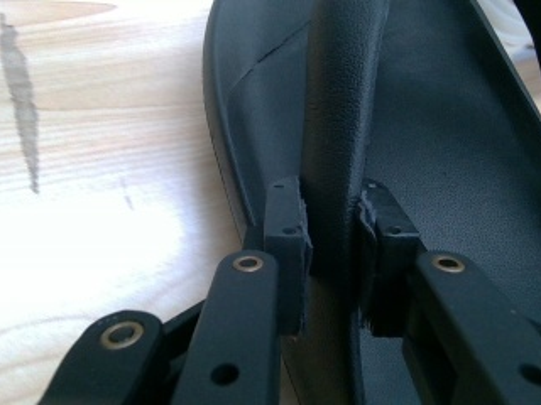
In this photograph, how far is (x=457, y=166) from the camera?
0.193 m

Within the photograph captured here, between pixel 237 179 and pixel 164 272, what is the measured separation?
6.2 cm

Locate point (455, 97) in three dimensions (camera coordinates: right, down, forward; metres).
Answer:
(0.106, -0.061, 0.205)

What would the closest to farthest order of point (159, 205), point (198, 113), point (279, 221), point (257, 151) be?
point (279, 221) → point (257, 151) → point (159, 205) → point (198, 113)

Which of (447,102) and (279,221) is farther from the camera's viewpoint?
(447,102)

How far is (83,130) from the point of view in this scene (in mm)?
175

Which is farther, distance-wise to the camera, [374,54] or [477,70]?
[477,70]

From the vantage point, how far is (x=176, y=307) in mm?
162

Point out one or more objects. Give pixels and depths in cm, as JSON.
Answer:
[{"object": "strap", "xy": [344, 127], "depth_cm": 9.6}, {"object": "footbed", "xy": [452, 152], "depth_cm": 19.5}]

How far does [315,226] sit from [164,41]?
0.516 ft

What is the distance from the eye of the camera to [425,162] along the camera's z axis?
7.57 inches

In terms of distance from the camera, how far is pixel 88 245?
16.1 centimetres

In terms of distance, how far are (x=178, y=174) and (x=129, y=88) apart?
52 mm

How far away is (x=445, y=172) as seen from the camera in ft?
0.627

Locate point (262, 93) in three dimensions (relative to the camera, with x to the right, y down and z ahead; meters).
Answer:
(-0.003, -0.049, 0.165)

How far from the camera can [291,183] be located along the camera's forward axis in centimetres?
10.5

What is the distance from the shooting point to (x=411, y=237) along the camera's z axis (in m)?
0.076

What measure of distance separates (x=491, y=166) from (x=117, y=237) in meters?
0.194
